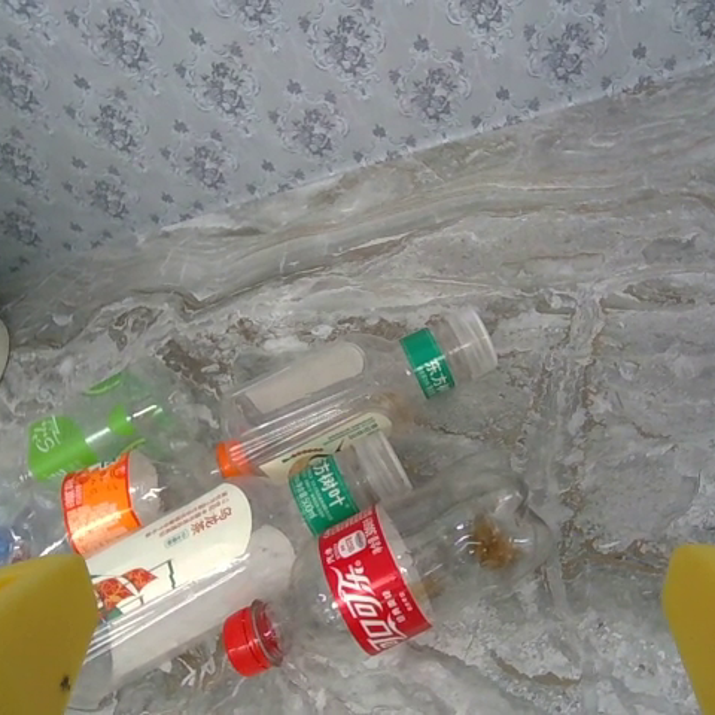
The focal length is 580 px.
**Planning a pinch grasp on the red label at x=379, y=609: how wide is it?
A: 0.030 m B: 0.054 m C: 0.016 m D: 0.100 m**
A

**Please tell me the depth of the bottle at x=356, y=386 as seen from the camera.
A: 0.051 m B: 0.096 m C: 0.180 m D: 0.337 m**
D

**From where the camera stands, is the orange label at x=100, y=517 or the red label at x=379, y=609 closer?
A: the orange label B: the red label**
B

